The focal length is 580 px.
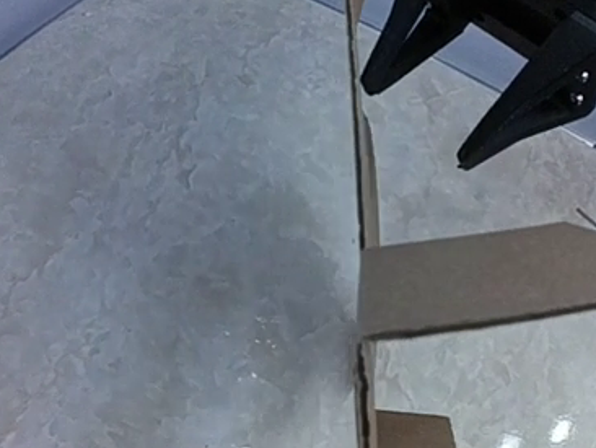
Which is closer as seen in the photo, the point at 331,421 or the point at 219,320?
the point at 331,421

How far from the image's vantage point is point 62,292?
427mm

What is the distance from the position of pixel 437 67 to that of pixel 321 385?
0.41m

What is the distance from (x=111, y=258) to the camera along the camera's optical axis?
0.45 metres

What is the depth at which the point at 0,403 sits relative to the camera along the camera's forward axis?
370mm

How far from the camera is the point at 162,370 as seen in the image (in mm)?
408

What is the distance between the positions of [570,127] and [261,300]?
489 millimetres

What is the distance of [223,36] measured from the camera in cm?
62.1

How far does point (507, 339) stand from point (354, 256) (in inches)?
5.97

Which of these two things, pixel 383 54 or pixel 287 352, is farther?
pixel 287 352

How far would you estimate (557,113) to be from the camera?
22.3 cm

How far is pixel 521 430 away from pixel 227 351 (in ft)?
0.80

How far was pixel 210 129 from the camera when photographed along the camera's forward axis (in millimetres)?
543

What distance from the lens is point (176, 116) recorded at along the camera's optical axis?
1.787ft

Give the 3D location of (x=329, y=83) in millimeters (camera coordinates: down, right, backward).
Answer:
(-150, 33, -605)

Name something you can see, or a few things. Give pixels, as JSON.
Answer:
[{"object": "sheet", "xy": [525, 279]}]

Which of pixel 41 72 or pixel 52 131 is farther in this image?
pixel 41 72

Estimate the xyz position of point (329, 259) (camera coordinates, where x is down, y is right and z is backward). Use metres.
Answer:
(0.030, 0.027, -0.485)
